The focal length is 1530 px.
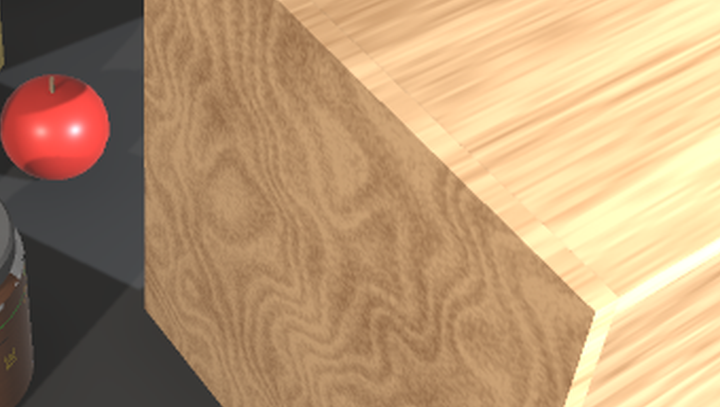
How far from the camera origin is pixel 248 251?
688mm

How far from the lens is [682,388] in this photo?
0.818 metres

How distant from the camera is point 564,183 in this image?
52.3 cm

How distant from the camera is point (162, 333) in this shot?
0.822m
